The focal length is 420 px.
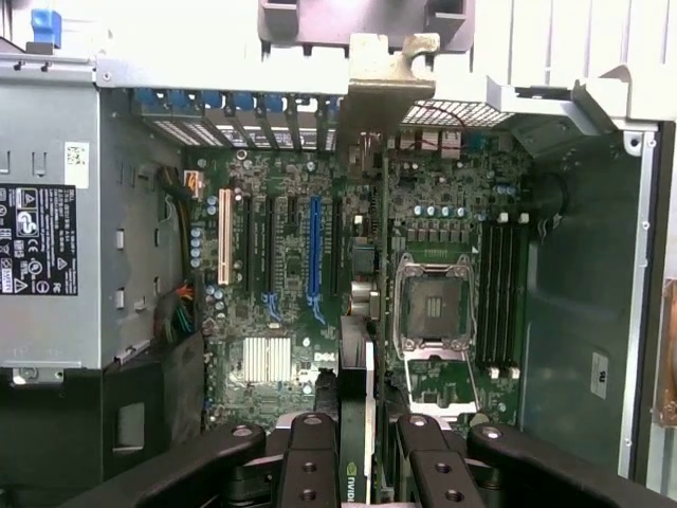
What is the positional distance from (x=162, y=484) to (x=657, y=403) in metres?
0.53

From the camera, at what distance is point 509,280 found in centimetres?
40.1

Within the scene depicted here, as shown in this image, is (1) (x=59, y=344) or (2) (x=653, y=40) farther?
(2) (x=653, y=40)

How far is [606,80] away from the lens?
249 mm

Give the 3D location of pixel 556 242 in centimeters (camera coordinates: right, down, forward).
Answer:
(18.9, -1.4, 35.7)

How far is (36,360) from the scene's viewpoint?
0.792ft

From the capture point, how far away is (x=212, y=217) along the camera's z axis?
1.253 ft

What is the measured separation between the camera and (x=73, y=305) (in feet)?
0.79

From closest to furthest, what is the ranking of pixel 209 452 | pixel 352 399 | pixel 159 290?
1. pixel 209 452
2. pixel 352 399
3. pixel 159 290

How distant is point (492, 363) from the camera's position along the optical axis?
1.320ft

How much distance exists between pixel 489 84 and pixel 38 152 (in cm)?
26.3

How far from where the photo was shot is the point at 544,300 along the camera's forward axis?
376 millimetres

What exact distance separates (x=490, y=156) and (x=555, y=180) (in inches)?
2.60

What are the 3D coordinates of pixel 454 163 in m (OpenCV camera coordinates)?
(0.110, -0.090, 0.393)

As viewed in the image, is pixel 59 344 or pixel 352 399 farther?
pixel 59 344

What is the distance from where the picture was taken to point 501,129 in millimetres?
357

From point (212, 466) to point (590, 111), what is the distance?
28.5cm

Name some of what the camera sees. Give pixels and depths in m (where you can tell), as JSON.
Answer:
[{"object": "gpu", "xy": [360, 413]}, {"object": "CPU socket", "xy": [432, 302], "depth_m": 0.398}]
